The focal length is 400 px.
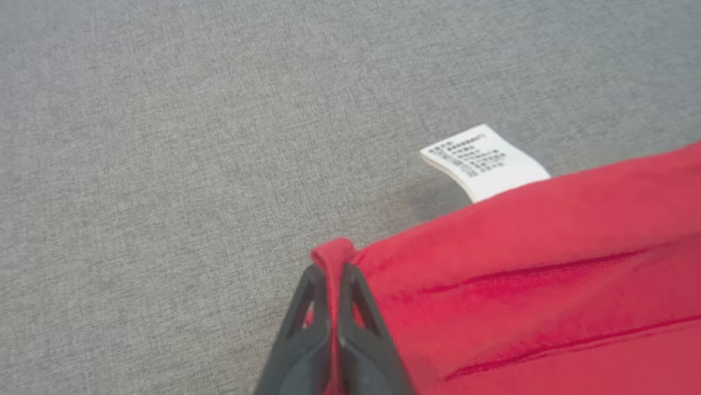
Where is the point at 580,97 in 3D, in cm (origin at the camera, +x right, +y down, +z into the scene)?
(10.8, -4.7, 19.5)

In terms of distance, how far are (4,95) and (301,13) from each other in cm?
15.3

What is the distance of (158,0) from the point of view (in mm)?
228

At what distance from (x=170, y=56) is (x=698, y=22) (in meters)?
0.28

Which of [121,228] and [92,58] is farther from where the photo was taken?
[92,58]

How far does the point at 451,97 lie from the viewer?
192mm

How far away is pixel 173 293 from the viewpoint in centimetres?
14.8

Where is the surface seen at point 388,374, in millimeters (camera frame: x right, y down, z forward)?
(7, 31, 68)

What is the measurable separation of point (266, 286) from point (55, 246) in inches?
3.48

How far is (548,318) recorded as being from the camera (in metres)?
0.14

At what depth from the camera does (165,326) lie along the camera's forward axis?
143 mm

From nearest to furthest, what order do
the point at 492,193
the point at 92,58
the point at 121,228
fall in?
1. the point at 492,193
2. the point at 121,228
3. the point at 92,58

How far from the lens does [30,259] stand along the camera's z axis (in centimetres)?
15.4

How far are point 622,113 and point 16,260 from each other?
27.1cm

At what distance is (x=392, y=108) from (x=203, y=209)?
9.5 cm

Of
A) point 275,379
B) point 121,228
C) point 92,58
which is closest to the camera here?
point 275,379

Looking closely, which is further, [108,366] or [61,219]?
[61,219]

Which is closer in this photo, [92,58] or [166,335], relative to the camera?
[166,335]

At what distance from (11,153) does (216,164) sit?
96mm

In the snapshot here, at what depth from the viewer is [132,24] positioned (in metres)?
0.22

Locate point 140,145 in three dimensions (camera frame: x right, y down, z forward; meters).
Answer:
(-0.093, -0.023, 0.179)

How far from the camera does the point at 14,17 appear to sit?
226 mm

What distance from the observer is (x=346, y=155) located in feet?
0.58
